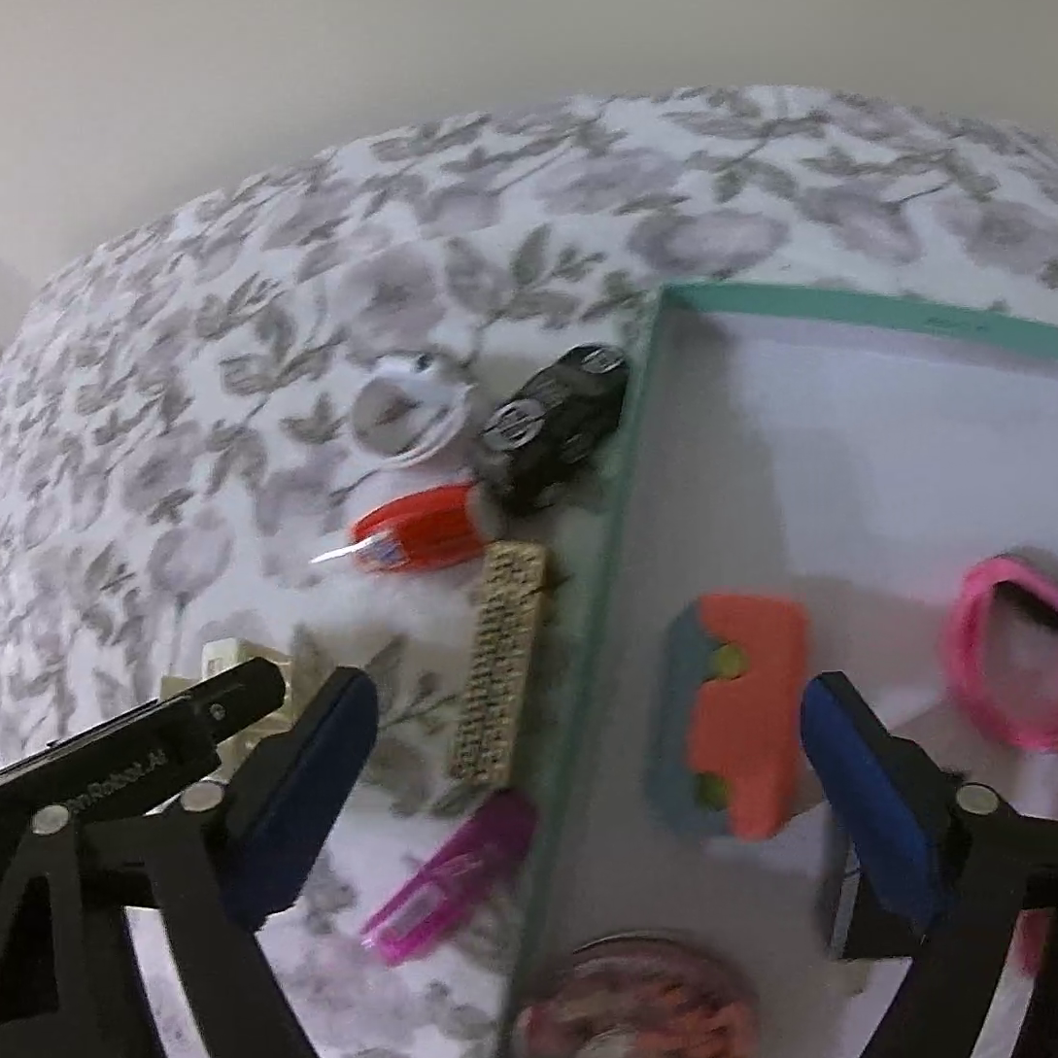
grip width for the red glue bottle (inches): 1.0
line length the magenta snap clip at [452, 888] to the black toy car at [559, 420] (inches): 6.3
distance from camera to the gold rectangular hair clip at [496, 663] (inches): 7.2
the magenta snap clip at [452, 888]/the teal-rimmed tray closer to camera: magenta snap clip
